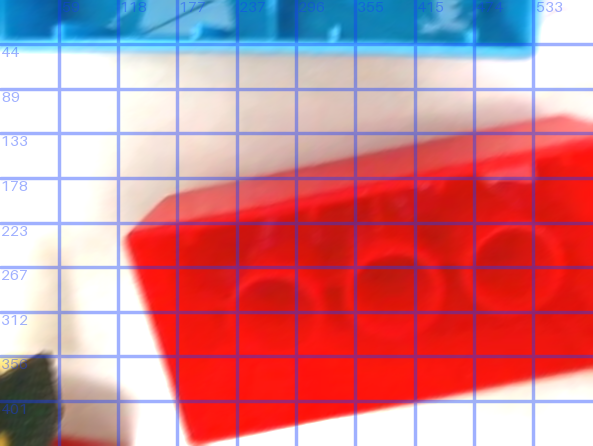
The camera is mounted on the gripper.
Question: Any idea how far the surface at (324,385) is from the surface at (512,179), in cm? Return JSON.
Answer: {"estimate_cm": 4}

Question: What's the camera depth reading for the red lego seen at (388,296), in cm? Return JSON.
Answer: {"estimate_cm": 8}

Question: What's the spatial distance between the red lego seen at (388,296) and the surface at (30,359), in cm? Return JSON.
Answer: {"estimate_cm": 6}

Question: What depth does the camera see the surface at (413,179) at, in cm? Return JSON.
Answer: {"estimate_cm": 7}

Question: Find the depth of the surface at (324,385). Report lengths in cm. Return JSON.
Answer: {"estimate_cm": 8}

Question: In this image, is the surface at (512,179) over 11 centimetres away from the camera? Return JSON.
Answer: {"estimate": false}

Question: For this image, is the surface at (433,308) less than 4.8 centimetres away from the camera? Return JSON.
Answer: {"estimate": false}

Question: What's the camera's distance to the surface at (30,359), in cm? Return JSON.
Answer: {"estimate_cm": 9}

